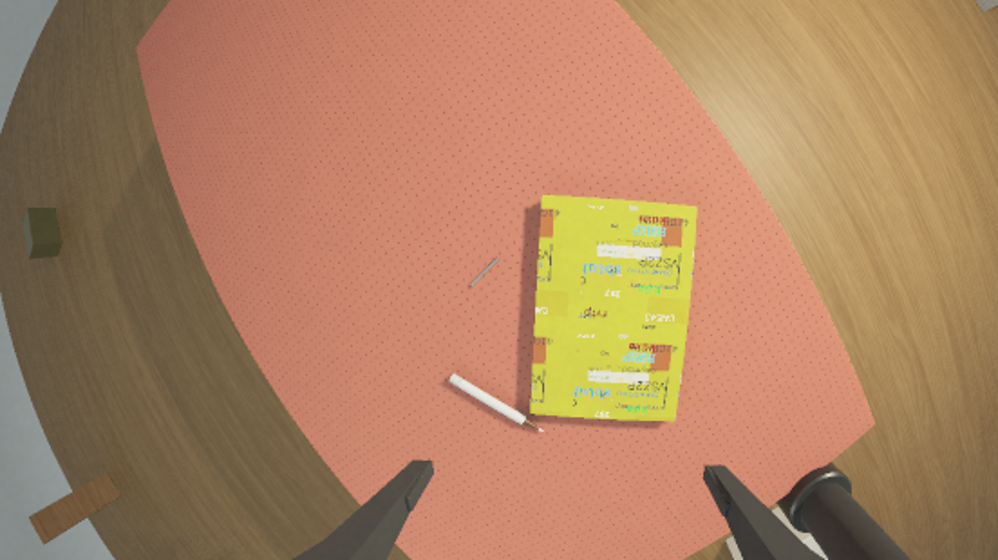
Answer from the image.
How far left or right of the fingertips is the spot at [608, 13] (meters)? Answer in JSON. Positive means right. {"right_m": 0.04}
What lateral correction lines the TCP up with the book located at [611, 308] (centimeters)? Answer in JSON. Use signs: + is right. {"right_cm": 4}
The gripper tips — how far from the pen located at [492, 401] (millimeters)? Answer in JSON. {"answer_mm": 282}
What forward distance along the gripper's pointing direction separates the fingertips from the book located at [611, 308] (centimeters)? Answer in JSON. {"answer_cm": 25}
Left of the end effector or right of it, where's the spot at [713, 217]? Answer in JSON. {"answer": "right"}
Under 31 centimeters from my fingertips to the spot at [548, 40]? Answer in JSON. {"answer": false}
